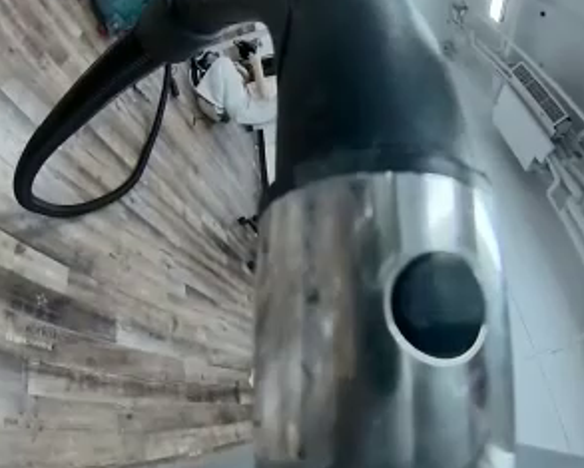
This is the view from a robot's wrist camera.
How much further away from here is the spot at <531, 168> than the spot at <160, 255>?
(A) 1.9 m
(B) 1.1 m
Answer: (B) 1.1 m
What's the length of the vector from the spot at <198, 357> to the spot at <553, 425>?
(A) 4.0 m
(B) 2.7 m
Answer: (B) 2.7 m
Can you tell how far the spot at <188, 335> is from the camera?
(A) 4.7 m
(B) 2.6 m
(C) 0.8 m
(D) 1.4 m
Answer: (D) 1.4 m
